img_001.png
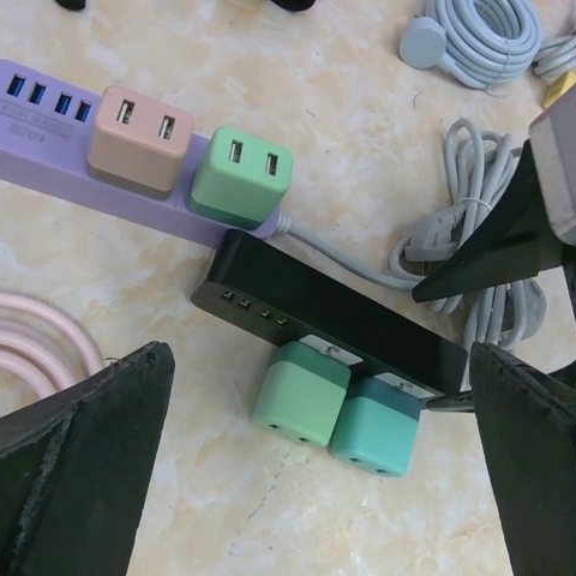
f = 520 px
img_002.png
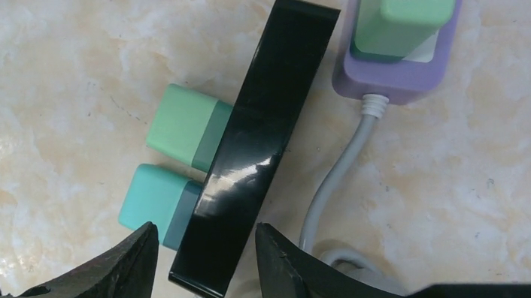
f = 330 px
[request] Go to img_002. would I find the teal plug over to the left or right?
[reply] Left.
